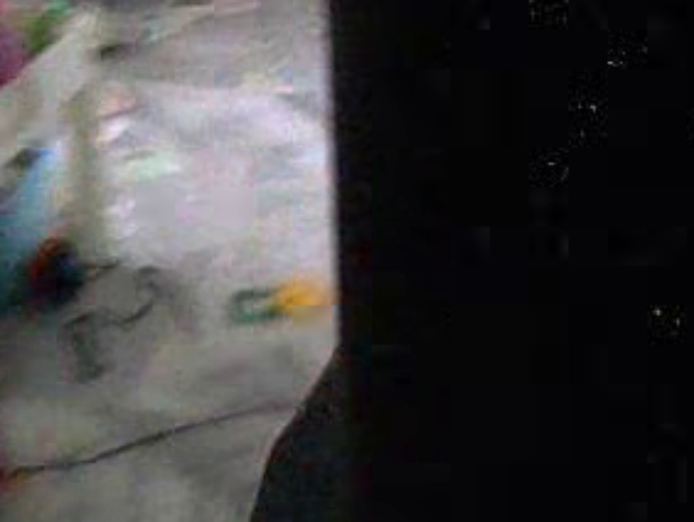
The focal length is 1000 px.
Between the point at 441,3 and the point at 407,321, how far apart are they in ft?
0.06

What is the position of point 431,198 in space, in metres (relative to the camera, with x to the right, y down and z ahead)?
(0.004, -0.003, 0.053)

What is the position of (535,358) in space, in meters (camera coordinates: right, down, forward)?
(0.011, 0.005, 0.057)

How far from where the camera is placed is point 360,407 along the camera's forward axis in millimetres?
58

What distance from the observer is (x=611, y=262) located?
0.175 feet

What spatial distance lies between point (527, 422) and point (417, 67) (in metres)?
0.02

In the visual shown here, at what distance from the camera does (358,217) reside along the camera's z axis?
0.05 metres

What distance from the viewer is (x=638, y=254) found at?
0.174 feet

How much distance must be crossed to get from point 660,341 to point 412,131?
0.73 inches

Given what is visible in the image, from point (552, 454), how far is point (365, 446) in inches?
0.43

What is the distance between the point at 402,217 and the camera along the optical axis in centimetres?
5.3

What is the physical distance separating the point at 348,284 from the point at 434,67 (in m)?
0.01

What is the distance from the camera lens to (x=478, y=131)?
5.1cm

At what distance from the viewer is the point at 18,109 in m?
1.21

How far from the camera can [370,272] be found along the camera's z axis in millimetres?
55

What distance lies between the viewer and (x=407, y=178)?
52 millimetres

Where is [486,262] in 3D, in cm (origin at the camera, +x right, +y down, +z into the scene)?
(0.8, 0.0, 5.4)
